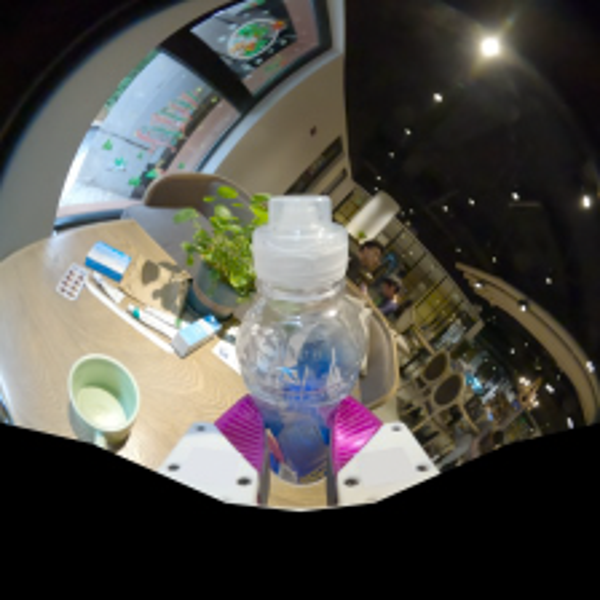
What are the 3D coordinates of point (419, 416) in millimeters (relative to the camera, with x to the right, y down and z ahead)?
(1816, 1818, 2936)

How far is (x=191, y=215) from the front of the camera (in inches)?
15.76

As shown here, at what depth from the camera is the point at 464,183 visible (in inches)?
96.03

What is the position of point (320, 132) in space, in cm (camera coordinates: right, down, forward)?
(23.1, -206.2, 236.0)

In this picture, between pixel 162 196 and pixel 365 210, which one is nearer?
pixel 162 196

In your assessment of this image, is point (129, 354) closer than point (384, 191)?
Yes

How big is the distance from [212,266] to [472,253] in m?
5.723

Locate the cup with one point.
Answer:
[103,400]

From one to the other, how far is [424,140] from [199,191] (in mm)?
2908

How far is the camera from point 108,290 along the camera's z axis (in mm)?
344

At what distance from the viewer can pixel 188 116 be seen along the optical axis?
939mm

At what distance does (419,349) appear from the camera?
4.376 meters

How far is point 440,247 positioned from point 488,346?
3174mm

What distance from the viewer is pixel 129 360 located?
0.987 ft

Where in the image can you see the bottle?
(304, 336)

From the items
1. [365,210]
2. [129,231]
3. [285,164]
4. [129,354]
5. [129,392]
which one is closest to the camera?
[129,392]

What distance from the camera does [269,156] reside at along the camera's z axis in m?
2.021

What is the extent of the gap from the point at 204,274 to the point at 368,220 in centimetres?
502.9

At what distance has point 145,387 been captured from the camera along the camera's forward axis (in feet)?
0.963
